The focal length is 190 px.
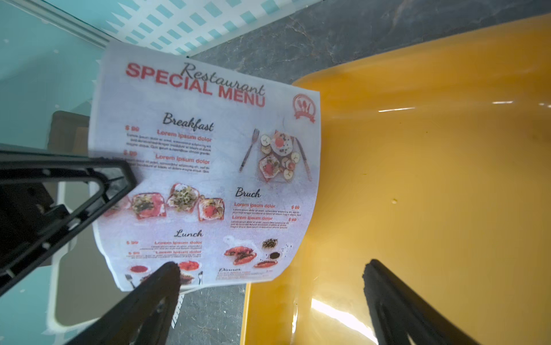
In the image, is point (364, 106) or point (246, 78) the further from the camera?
point (364, 106)

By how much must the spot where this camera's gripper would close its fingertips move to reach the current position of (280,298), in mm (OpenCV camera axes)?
(11, 104, 150)

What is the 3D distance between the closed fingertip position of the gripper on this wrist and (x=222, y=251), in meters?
0.068

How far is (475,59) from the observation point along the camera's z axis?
0.143m

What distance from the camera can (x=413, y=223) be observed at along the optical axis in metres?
0.188

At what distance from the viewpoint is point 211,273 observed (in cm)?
15.4

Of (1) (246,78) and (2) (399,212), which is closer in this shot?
(1) (246,78)

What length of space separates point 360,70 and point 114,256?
0.236 metres

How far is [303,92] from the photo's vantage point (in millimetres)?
159

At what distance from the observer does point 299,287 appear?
0.253 meters

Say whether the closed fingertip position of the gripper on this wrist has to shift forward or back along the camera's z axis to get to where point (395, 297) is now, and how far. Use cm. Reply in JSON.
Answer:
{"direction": "back", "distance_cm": 2.2}

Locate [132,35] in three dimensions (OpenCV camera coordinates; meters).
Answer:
(-0.409, -0.363, 0.569)

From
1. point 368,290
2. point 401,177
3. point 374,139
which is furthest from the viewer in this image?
point 374,139

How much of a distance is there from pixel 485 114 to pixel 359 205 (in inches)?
5.12

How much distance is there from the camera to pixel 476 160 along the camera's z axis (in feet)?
0.547

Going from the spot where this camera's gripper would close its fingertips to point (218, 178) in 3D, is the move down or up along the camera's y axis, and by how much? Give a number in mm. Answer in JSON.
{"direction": "up", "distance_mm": 43}

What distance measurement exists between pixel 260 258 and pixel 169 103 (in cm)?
13.1

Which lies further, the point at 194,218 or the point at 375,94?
the point at 375,94

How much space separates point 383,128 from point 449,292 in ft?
0.501

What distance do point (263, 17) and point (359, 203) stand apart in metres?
0.354

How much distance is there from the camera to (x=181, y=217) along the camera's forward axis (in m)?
0.133

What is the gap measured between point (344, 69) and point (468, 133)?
0.122 m

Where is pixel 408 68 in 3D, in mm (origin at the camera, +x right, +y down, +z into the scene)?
(116, -78, 162)

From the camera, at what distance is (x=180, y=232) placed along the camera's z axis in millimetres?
135

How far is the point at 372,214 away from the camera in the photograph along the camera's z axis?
0.691ft

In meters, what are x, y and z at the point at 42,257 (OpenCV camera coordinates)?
(-0.114, 0.042, 0.096)

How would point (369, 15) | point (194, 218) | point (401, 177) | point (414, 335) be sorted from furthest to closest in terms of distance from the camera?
point (369, 15) → point (401, 177) → point (194, 218) → point (414, 335)
